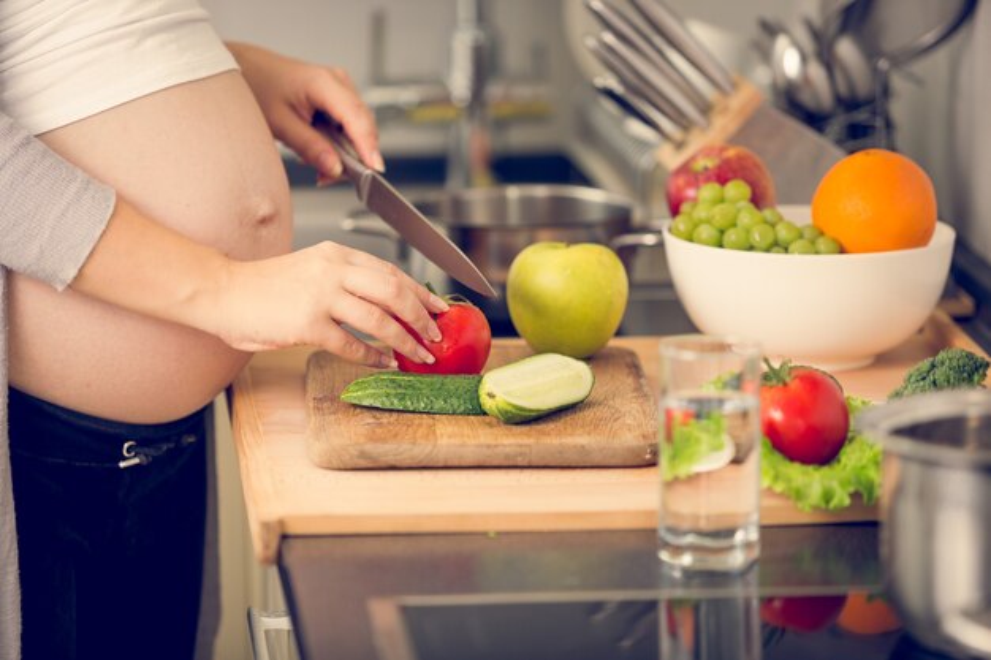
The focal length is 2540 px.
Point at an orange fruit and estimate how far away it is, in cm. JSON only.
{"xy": [876, 203], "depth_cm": 175.3}
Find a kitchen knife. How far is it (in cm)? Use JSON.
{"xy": [402, 212], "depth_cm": 181.1}
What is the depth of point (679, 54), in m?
2.129
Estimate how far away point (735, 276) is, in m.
1.793
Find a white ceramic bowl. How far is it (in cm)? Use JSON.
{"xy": [812, 295], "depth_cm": 177.4}
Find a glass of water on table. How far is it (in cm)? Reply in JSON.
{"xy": [708, 451], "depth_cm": 142.2}
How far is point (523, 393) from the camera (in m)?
1.632
